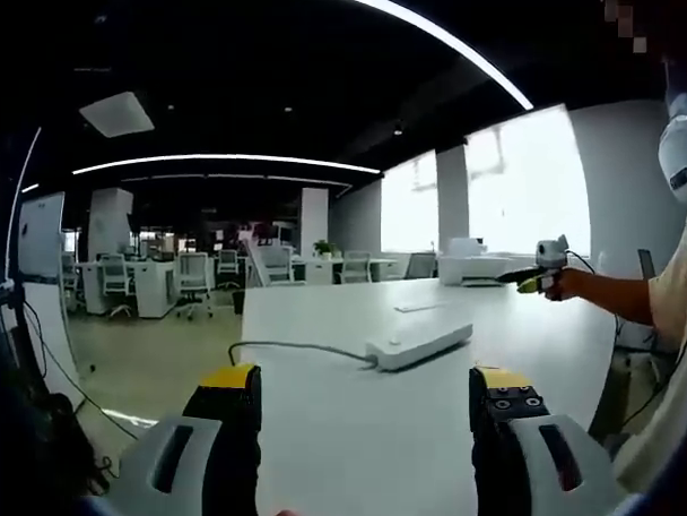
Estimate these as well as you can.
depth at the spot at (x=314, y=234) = 6.1 m
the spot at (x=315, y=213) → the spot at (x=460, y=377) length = 6.0 m
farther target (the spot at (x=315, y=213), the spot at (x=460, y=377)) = the spot at (x=315, y=213)
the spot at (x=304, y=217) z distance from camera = 5.9 m
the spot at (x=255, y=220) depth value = 5.8 m
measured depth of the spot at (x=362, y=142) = 3.7 m
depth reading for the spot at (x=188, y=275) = 2.7 m
